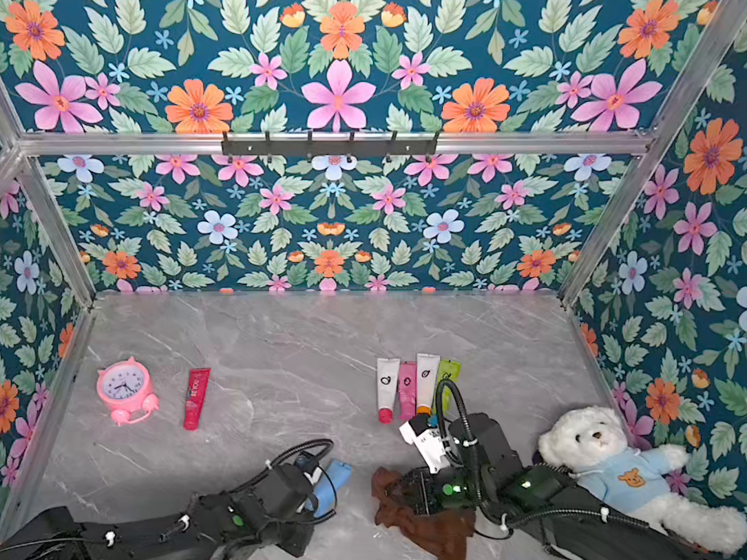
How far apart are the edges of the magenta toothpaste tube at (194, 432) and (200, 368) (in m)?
0.139
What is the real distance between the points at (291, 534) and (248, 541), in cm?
14.8
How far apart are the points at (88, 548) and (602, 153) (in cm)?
109.7
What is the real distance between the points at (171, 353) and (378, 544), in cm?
58.5
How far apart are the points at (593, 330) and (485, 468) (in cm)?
70.3
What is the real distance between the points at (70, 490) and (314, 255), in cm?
70.1
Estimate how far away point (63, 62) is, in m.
0.844
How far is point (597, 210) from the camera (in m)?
1.080
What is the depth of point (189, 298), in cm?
122.8
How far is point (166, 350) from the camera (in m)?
1.119
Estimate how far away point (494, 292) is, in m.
1.263
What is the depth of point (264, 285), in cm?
123.8
